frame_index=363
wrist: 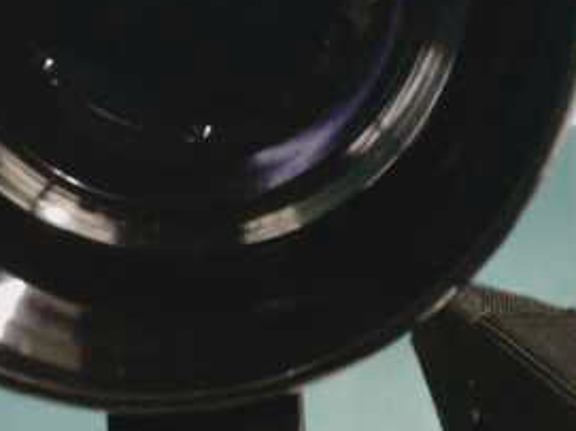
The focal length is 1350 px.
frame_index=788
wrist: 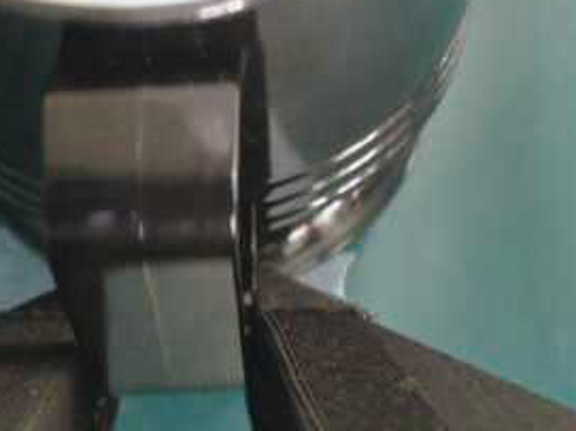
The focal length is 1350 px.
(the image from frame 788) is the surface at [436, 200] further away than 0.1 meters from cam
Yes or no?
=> Yes.
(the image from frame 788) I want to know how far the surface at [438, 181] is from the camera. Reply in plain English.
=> Roughly 0.196 meters.
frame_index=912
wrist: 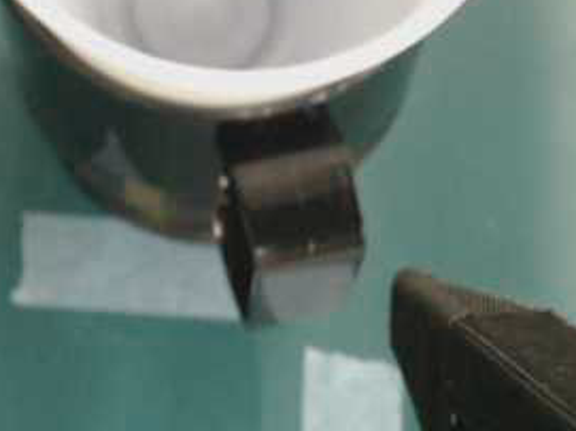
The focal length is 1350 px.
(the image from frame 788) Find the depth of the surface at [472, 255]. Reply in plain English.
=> Roughly 0.193 meters.
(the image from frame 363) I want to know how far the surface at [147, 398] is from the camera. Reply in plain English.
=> Around 0.113 meters.
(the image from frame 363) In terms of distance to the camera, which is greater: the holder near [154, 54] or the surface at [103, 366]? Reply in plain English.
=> It's the holder near [154, 54].
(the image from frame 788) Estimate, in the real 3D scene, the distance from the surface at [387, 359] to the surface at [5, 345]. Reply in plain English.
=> Somewhere around 0.036 meters.
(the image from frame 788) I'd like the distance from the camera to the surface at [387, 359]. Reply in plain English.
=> About 0.117 meters from the camera.
